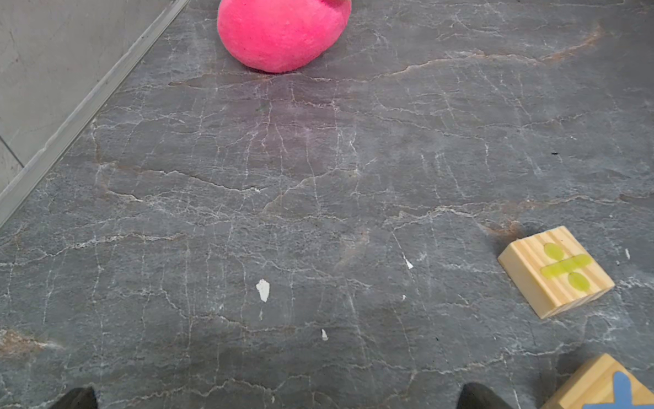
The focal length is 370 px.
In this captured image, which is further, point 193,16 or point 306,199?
point 193,16

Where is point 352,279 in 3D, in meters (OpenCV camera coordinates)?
(0.011, 0.033, 0.180)

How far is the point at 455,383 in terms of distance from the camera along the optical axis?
0.516 ft

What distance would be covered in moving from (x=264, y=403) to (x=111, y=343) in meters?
0.072

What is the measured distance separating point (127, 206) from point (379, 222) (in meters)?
0.139

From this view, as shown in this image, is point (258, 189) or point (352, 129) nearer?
point (258, 189)

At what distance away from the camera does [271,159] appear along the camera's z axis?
22.3 centimetres

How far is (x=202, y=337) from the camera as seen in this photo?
0.158m

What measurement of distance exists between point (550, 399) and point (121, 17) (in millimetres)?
415

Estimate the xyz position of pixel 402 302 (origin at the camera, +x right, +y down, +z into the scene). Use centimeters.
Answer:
(3.3, 4.2, 17.6)

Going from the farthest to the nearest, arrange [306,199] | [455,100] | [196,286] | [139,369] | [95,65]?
[95,65], [455,100], [306,199], [196,286], [139,369]

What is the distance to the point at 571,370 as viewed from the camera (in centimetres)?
16.5

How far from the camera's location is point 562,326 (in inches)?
6.92

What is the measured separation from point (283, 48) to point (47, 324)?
0.636ft

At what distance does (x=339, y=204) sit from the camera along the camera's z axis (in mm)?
206

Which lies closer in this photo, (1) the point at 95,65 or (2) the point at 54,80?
(2) the point at 54,80

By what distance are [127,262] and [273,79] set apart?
159mm

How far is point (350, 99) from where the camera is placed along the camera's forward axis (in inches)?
10.17

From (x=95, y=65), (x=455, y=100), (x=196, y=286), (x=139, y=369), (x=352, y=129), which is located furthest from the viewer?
(x=95, y=65)

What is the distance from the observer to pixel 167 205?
0.647 feet

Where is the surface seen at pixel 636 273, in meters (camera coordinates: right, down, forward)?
(0.141, 0.030, 0.194)

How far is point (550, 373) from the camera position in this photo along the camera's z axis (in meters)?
0.163

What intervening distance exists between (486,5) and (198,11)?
251mm
